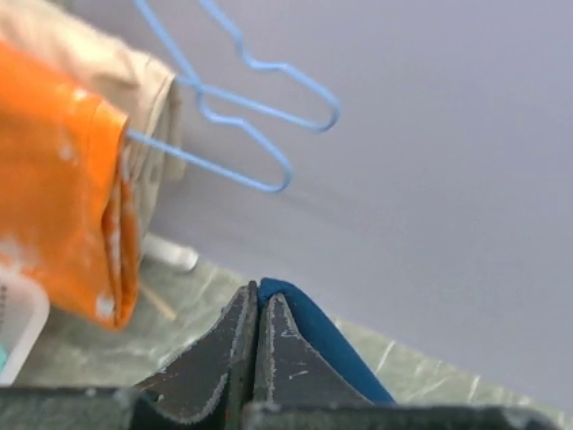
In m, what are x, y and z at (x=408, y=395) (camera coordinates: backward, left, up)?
(-0.734, -0.170, -0.253)

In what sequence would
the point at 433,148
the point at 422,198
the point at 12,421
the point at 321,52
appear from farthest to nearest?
the point at 422,198 → the point at 433,148 → the point at 321,52 → the point at 12,421

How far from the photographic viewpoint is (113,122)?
1.190 feet

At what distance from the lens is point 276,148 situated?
57.0cm

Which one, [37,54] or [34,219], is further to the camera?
[34,219]

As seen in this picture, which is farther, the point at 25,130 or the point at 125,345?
the point at 125,345

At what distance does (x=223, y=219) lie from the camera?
0.67 meters

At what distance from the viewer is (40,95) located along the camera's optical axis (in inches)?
14.15

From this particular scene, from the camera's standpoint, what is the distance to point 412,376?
2.474 feet

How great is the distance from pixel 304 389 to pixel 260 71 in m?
0.45

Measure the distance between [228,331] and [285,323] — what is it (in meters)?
0.01

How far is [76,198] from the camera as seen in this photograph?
0.40 metres

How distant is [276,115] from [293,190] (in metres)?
0.10

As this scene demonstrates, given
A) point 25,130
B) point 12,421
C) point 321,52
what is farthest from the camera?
point 321,52

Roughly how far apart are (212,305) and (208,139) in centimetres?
23.3

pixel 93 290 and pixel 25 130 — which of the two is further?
pixel 93 290

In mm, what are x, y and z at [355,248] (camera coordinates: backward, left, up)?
(-657, -85, -42)

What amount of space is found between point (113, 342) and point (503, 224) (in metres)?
0.46

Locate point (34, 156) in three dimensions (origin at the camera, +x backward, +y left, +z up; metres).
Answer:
(-0.388, 0.184, 0.042)

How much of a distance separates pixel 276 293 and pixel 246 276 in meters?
0.61

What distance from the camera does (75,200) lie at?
0.40 meters

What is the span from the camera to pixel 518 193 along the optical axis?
1.768 ft

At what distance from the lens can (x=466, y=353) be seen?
768 millimetres
